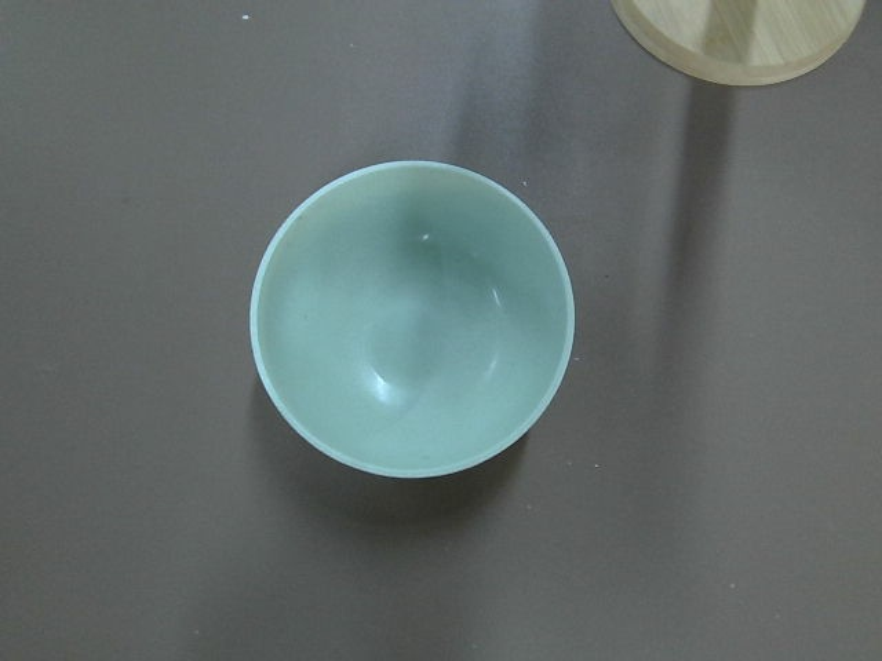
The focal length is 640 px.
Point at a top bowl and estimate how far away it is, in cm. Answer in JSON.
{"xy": [411, 299], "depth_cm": 31.9}
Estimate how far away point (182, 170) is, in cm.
33.6
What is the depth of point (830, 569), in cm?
30.1
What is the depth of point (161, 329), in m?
0.32
